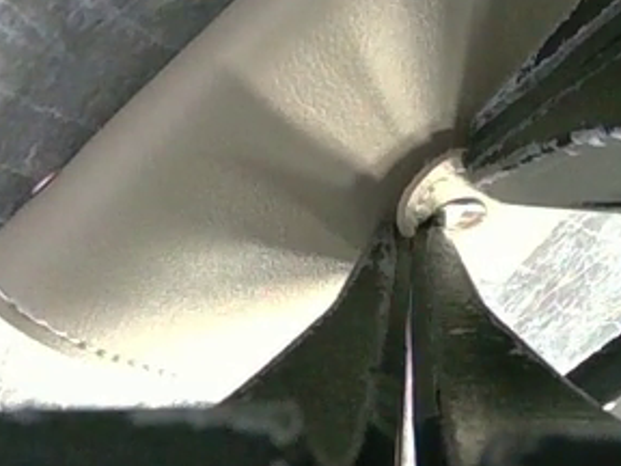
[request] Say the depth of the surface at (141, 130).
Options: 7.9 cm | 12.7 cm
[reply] 12.7 cm
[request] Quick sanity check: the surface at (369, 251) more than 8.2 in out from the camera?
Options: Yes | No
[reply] No
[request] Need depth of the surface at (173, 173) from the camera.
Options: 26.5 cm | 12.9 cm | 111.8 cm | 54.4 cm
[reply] 12.9 cm
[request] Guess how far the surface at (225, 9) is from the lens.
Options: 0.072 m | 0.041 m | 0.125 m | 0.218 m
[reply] 0.125 m
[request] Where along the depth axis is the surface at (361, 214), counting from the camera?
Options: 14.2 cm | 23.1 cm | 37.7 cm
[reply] 14.2 cm
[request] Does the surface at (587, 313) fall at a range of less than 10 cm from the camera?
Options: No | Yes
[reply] No
